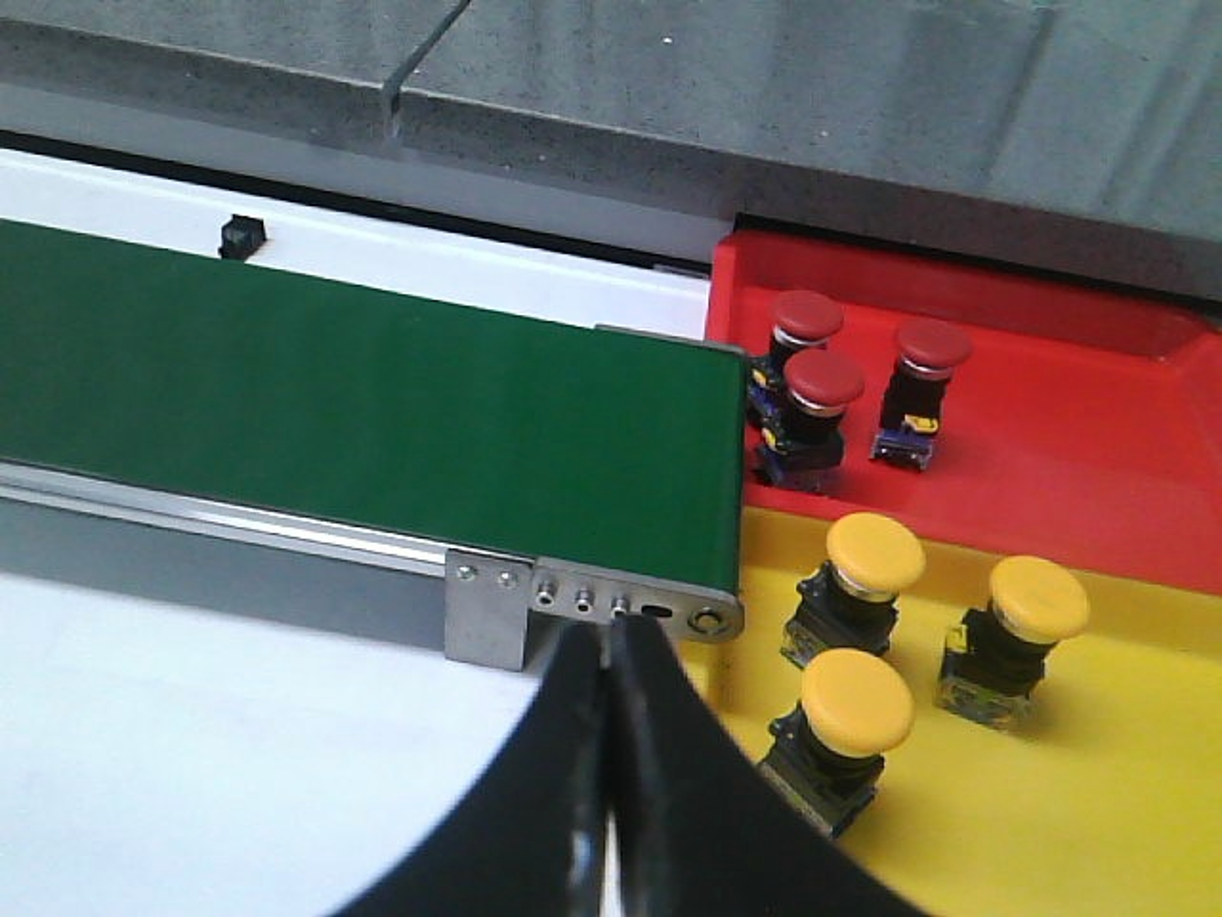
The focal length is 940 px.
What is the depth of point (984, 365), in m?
0.590
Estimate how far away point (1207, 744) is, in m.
0.404
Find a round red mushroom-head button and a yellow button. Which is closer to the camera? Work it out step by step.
Round red mushroom-head button: at (940, 344), depth ≈ 46.7 cm
Yellow button: at (854, 698), depth ≈ 31.0 cm
Comparison: 31.0 < 46.7
Answer: yellow button
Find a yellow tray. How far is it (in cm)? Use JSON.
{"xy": [1079, 812], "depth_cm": 37.3}
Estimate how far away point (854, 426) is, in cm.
53.1
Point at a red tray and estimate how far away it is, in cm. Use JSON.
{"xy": [1079, 440], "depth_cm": 54.6}
